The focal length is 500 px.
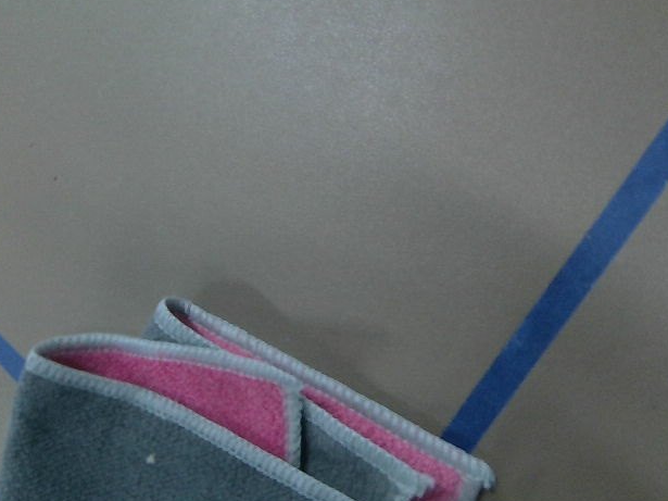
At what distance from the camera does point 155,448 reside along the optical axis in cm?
16.4

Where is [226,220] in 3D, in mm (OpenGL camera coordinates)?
(-40, 11, -185)

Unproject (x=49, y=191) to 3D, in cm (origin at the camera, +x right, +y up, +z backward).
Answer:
(-11.9, 2.5, -21.0)

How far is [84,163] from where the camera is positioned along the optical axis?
8.10 inches

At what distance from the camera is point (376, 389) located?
6.46 inches

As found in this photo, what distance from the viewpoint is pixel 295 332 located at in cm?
17.4

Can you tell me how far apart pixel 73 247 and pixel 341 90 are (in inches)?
4.94

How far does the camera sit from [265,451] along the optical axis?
15.8 cm

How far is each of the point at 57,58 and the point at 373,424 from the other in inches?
7.79

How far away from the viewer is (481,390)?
15.5 cm

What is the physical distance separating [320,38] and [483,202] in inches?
3.25

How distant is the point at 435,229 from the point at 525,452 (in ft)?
0.239

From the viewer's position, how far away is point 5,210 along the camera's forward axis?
216mm

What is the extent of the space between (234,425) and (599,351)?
0.375 feet

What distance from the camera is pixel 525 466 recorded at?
15.0cm

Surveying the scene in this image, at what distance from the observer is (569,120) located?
0.503 ft

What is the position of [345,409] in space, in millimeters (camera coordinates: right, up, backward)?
(4, -51, -159)

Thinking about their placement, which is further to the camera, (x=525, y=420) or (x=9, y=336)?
(x=9, y=336)

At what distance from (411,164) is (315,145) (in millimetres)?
35

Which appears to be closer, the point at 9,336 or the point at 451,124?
the point at 451,124

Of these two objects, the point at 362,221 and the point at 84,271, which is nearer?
the point at 362,221
